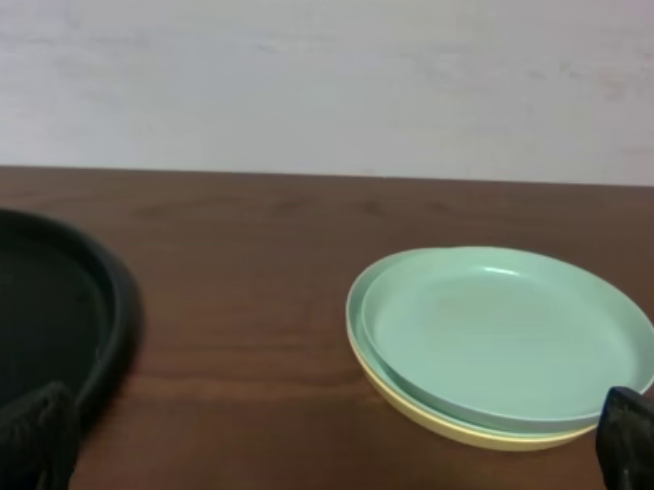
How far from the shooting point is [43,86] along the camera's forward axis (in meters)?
0.541

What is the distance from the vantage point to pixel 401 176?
62.7cm

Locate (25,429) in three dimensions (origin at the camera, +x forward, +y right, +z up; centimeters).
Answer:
(8.1, -4.6, -2.8)

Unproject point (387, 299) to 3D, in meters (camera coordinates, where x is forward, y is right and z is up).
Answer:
(0.393, 0.045, -0.040)

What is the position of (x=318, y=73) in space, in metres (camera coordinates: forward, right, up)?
(0.557, -0.008, 0.182)

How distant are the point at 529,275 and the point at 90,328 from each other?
0.338 metres

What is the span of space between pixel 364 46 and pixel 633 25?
0.292 metres

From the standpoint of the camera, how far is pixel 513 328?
387mm

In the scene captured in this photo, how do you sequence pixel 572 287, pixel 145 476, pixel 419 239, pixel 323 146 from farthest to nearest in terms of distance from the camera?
1. pixel 323 146
2. pixel 419 239
3. pixel 572 287
4. pixel 145 476

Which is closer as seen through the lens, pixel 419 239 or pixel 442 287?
pixel 442 287

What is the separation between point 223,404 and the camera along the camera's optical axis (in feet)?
1.047

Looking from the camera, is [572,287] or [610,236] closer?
[572,287]

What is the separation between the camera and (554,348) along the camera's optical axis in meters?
0.371

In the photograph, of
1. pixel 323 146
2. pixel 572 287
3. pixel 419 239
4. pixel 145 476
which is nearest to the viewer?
pixel 145 476

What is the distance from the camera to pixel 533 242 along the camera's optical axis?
0.515 metres

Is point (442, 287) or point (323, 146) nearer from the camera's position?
point (442, 287)

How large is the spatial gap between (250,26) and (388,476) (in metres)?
0.436

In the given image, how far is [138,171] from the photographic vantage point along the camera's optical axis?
1.980ft

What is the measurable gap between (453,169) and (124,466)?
48.0 cm

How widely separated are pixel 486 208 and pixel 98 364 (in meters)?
0.419

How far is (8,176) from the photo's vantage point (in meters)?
0.572

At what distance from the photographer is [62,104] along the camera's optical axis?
21.72 inches

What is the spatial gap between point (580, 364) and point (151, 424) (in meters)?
0.279
